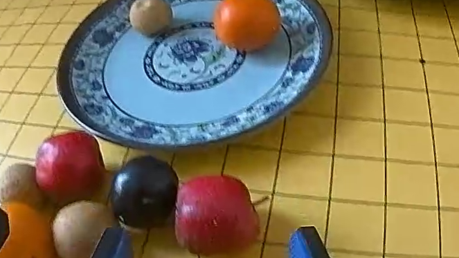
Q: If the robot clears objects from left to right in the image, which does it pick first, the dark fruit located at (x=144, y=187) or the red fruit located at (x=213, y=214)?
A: the dark fruit
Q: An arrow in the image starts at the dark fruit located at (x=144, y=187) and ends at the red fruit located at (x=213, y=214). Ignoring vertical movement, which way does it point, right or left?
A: right
